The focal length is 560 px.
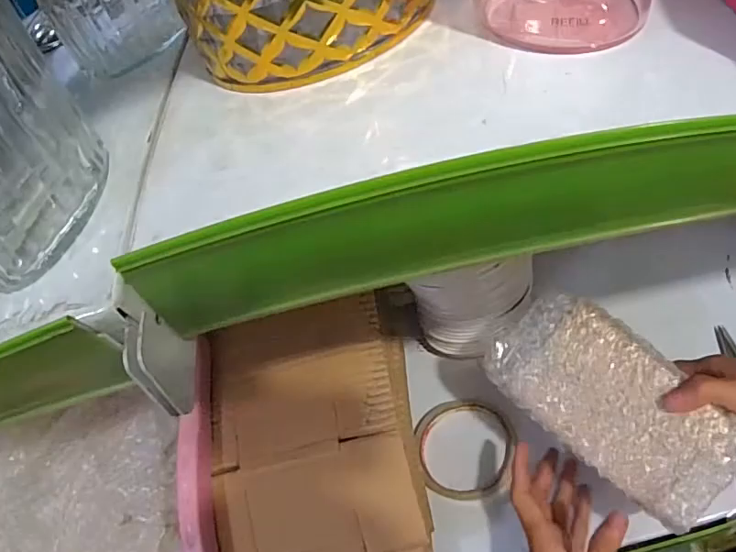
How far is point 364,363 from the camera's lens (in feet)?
1.283

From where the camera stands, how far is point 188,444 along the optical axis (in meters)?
0.376

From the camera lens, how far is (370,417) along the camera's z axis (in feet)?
1.202

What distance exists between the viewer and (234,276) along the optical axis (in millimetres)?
177

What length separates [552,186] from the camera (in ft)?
0.458

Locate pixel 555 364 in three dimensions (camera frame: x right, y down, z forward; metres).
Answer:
(0.122, 0.058, 0.350)

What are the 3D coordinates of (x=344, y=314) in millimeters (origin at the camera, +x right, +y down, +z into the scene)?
(-17, 28, 419)

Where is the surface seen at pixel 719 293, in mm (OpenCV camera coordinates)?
(333, 12, 462)

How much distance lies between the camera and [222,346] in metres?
0.436

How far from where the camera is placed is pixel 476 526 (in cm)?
42.4

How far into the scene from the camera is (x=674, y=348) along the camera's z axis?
456mm

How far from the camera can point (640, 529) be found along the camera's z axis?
0.386 m
